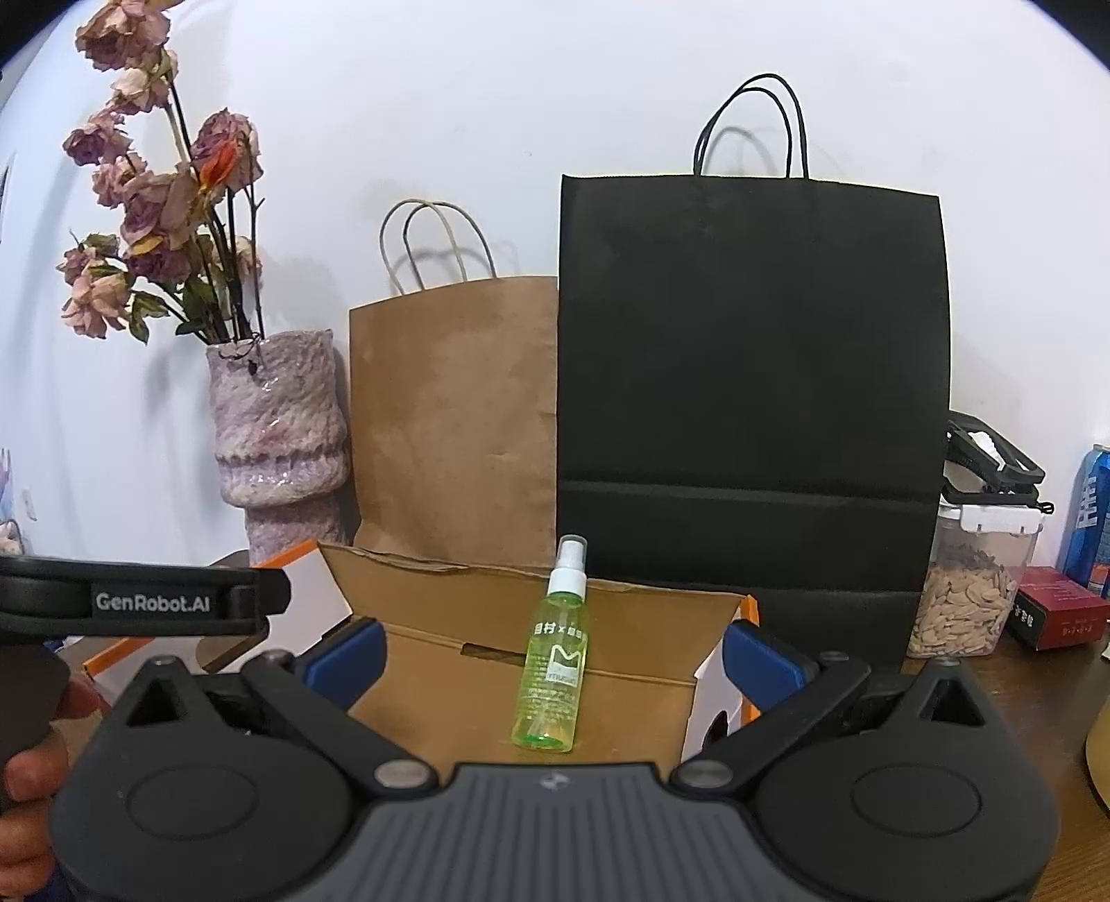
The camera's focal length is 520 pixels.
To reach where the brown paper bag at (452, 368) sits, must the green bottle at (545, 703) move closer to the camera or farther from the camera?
Farther.
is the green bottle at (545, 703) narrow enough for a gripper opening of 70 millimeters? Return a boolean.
True
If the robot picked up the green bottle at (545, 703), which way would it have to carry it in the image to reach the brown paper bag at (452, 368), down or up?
Up.
